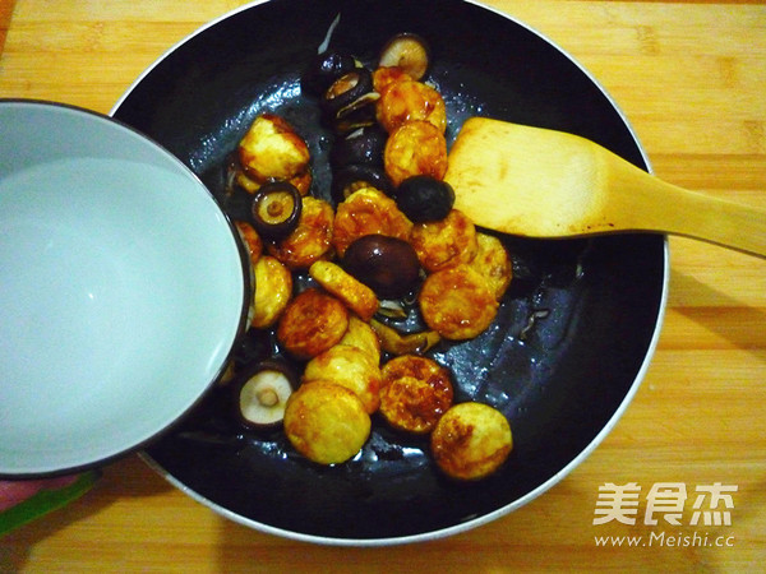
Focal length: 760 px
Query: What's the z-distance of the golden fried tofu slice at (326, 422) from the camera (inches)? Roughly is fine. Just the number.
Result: 13
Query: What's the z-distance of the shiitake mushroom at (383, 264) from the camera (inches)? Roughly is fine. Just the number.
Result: 14
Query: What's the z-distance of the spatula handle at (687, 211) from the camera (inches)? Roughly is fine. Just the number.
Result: 14
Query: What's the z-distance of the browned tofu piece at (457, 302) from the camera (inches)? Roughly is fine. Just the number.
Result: 14
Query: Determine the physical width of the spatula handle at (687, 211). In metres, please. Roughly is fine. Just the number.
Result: 0.02
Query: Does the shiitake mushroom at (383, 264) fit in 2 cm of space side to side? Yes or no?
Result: no
